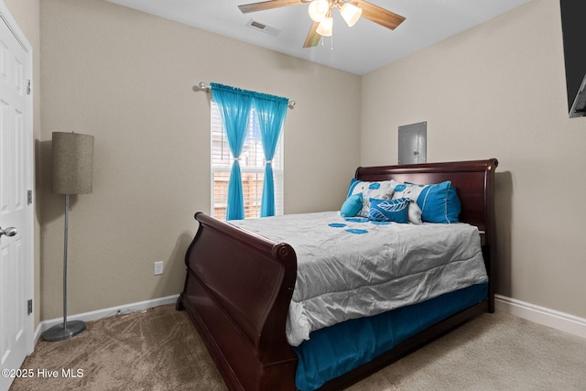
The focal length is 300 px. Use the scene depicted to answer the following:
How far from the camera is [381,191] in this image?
2.99 metres

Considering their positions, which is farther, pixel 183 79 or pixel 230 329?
pixel 183 79

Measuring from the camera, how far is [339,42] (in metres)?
3.26

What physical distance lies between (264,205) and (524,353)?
251 cm

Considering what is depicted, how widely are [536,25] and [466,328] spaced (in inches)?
102

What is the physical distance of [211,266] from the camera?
84.4 inches

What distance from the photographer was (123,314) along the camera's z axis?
2.59 metres

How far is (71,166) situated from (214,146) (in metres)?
1.29

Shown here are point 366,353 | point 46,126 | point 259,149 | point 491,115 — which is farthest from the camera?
point 259,149

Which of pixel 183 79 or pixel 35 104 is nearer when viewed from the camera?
pixel 35 104

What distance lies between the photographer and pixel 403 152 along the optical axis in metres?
3.66

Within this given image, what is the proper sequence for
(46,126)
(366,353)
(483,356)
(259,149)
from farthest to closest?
(259,149) > (46,126) > (483,356) > (366,353)

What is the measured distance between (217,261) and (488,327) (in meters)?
2.21

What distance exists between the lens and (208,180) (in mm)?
3057

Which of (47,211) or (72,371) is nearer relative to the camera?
(72,371)

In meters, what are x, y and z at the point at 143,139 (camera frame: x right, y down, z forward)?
(-1.37, -0.51, 2.71)

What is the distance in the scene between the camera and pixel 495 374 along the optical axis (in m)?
1.78

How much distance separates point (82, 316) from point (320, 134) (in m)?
3.12

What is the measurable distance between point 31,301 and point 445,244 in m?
2.97

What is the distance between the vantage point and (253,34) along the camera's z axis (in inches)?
122

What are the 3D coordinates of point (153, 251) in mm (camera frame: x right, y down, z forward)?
(-1310, 524, 2773)

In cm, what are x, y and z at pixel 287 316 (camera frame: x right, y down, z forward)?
(-2, 57, 139)

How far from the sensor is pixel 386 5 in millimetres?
2574
